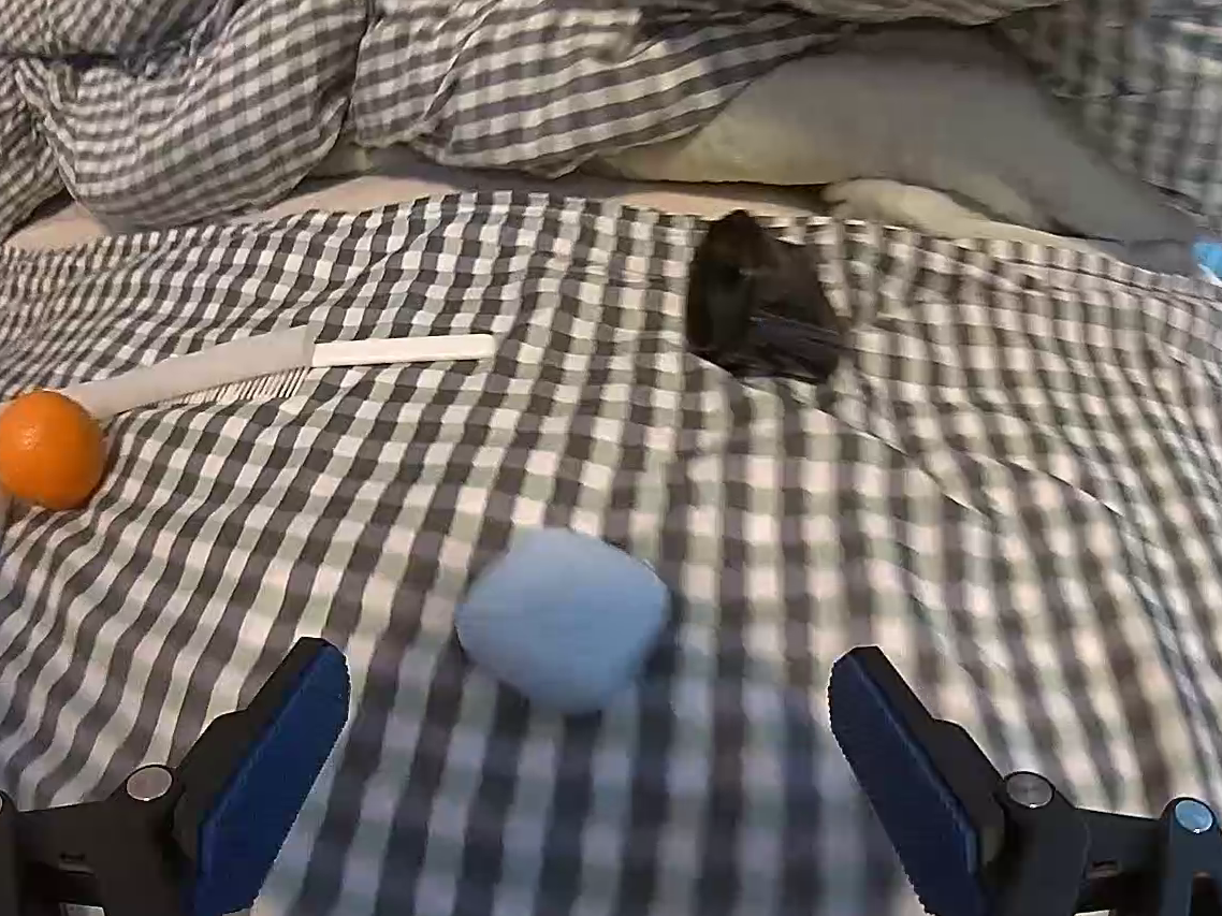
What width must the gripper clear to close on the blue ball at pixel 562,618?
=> Around 49 millimeters across.
